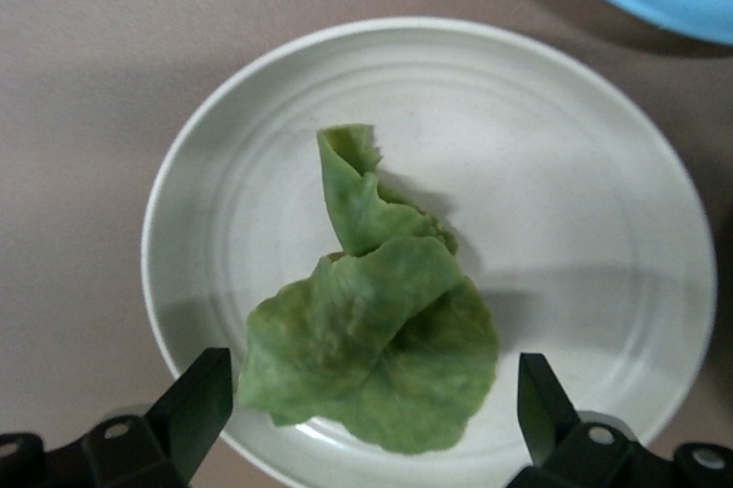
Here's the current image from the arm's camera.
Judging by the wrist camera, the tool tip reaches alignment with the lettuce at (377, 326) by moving up.
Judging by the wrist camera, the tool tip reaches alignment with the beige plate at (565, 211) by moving up.
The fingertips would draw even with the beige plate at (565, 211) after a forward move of 12 mm.
